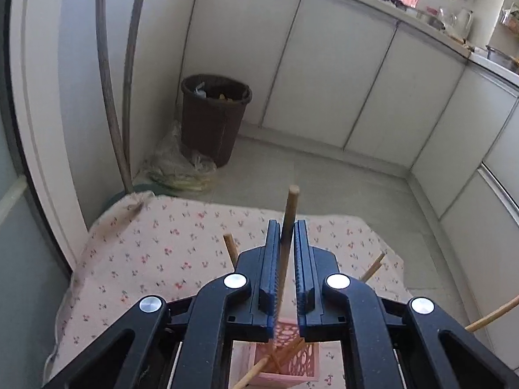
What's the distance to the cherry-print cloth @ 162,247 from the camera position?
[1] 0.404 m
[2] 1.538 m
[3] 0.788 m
[1] 0.404 m
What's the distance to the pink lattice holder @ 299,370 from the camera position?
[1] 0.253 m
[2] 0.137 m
[1] 0.253 m
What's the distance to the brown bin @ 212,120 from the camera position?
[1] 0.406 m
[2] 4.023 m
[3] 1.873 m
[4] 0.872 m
[4] 0.872 m
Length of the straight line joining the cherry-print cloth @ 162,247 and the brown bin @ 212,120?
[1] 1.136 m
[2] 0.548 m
[2] 0.548 m
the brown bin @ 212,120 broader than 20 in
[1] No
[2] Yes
[1] No
